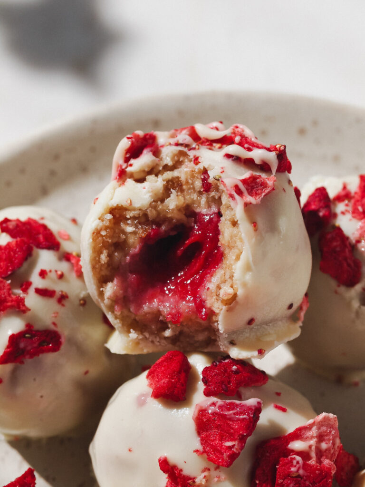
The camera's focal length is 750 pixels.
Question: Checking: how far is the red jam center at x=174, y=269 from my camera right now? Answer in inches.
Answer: 5.2

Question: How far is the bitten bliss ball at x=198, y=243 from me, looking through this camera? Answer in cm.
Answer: 13.0

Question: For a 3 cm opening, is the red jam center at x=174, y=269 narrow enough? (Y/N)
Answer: Y

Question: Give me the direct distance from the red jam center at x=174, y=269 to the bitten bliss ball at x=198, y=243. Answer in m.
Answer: 0.007

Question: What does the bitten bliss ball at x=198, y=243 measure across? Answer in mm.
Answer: 38

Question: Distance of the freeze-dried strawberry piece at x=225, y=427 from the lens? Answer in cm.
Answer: 12.3

